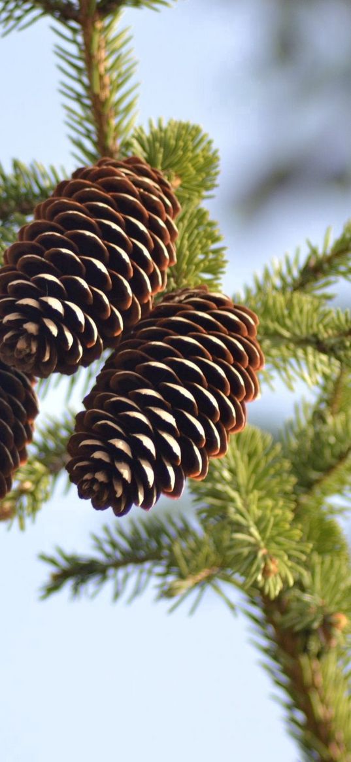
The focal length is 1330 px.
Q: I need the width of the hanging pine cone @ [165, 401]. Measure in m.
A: 0.026
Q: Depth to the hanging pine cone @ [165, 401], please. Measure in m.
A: 0.236
